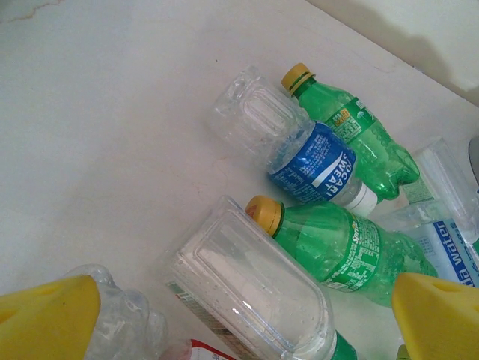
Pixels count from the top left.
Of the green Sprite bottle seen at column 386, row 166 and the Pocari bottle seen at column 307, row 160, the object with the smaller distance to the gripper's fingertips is the Pocari bottle.
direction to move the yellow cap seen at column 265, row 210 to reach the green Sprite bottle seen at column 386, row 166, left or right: right
